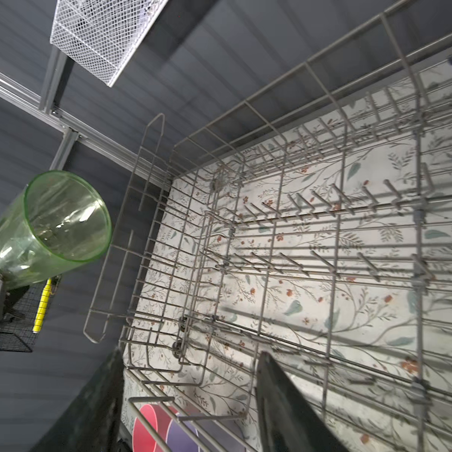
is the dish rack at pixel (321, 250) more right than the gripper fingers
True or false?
True.
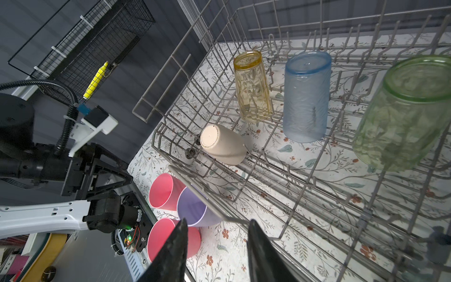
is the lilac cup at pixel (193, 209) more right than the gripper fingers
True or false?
False.
